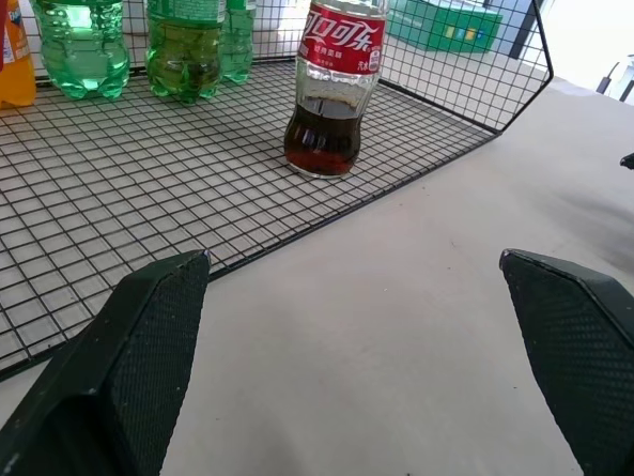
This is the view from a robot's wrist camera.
Of the surface at (x=352, y=267) and the surface at (x=248, y=440), the more distant from the viewpoint is the surface at (x=352, y=267).
The 3D distance between the surface at (x=26, y=379) and the surface at (x=15, y=201) comes to 116 mm.
The distance from the surface at (x=352, y=267) to the surface at (x=248, y=440) is 106 mm.
The surface at (x=611, y=456) has a depth from the camera of 66 mm.
The depth of the surface at (x=26, y=379) is 146 mm.
